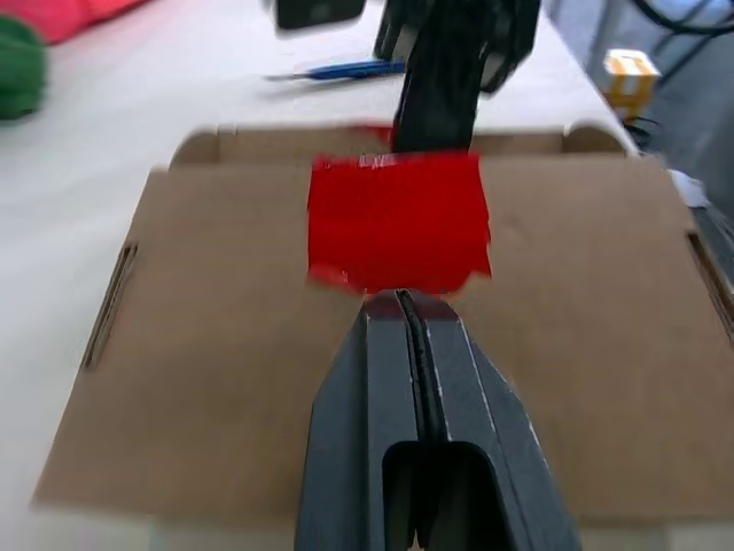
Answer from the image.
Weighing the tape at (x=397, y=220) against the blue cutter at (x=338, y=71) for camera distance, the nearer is the tape.
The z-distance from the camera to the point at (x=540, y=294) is 11.2 centimetres.
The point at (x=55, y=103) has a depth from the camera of 34.5 centimetres.
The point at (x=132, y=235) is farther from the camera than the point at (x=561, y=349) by 2.8 centimetres.
